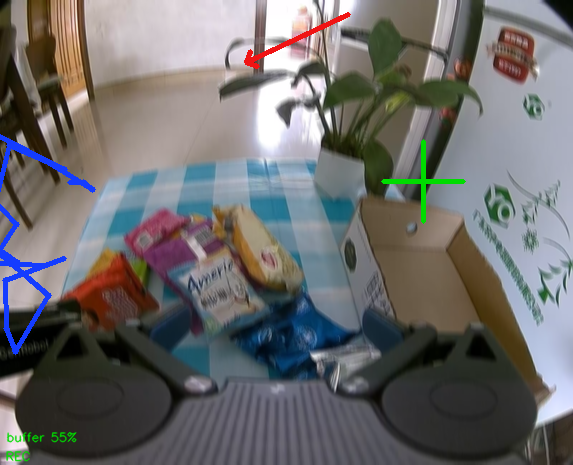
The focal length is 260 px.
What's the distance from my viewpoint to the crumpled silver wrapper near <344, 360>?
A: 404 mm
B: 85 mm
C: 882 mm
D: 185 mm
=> D
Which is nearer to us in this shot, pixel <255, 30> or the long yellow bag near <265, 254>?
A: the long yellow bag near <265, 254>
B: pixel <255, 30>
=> A
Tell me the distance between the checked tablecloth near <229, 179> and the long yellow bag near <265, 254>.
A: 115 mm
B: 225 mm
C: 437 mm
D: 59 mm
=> B
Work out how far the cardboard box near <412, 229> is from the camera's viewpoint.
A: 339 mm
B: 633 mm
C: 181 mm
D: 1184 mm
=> A
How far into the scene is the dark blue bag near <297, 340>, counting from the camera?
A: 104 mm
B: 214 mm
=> B
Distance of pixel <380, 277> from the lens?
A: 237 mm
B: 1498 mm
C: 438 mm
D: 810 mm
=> A
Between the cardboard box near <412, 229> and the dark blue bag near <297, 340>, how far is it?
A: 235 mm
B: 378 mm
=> A
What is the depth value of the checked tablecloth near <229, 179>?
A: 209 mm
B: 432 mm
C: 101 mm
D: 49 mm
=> B
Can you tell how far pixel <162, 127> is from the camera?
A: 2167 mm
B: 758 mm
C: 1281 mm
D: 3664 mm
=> C
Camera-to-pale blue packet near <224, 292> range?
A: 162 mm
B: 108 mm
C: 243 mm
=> C
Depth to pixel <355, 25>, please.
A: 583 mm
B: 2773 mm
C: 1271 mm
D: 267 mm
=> A
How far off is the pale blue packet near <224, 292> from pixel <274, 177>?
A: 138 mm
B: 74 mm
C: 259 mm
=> C
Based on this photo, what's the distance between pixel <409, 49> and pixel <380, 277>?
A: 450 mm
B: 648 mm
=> A
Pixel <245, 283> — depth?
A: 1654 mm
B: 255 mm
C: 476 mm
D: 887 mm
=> B
